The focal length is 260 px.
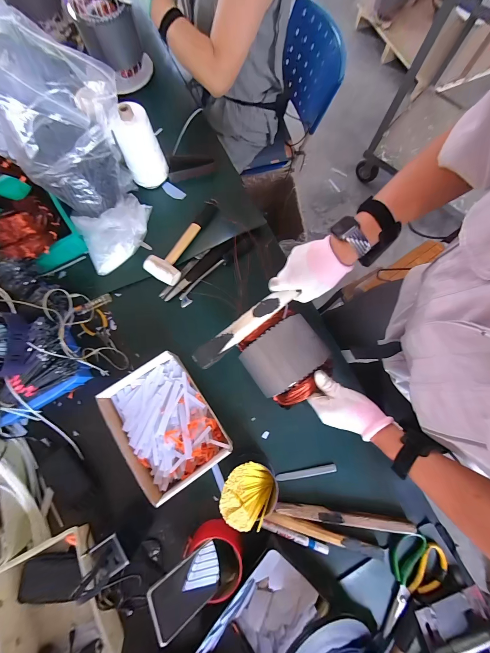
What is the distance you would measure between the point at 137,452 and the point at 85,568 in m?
0.191

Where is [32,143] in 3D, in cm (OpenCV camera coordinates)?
(-40.0, -34.4, 49.1)

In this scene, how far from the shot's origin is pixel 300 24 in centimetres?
105.8

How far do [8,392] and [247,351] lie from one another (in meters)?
0.462

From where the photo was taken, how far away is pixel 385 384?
26.38 inches

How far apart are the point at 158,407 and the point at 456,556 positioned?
2.239 feet

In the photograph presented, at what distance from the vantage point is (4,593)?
0.473 metres

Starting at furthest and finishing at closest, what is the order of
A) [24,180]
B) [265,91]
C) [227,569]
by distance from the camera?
[265,91]
[24,180]
[227,569]

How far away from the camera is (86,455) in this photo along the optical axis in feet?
1.888

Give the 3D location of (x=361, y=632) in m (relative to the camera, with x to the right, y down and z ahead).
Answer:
(0.204, 0.535, 0.456)

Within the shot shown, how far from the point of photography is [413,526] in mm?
526

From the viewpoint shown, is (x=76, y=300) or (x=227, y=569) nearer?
(x=227, y=569)

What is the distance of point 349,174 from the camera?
175.8 cm

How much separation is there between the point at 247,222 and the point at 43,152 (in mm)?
437

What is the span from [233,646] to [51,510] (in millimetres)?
432

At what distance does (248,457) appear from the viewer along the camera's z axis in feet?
1.862

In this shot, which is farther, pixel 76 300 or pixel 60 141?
pixel 76 300

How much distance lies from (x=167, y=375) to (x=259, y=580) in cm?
41.5

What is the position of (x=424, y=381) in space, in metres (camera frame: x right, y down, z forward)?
(0.242, 0.073, 0.351)

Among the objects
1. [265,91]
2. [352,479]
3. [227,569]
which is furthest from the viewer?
[265,91]

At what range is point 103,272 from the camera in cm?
64.9

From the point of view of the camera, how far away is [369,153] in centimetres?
150.1

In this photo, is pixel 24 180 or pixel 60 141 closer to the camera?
pixel 60 141
